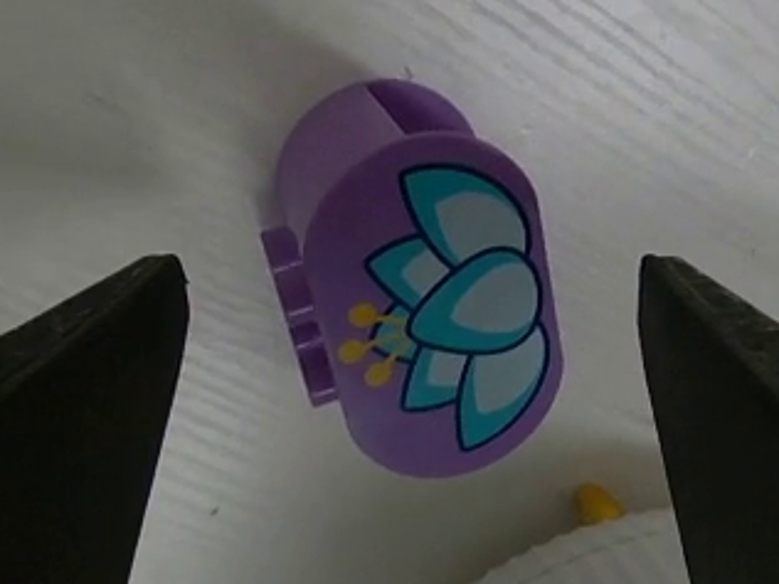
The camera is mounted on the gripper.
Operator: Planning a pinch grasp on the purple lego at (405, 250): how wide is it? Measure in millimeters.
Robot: Roughly 44 mm.
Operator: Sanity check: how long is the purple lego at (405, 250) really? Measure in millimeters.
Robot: It's about 69 mm long.
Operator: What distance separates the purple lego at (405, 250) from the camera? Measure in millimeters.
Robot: It's 147 mm away.
